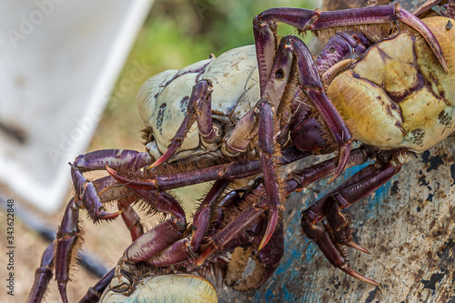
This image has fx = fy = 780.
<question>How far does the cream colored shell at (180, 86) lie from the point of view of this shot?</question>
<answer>40.6 cm, roughly.</answer>
